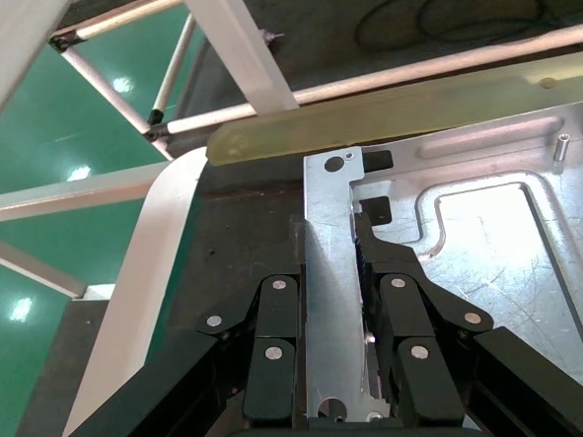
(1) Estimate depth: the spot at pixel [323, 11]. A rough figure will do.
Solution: approx. 108 centimeters
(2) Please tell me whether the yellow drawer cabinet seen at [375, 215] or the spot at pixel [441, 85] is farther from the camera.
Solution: not in this picture
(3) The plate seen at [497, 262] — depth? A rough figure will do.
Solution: approx. 17 centimeters
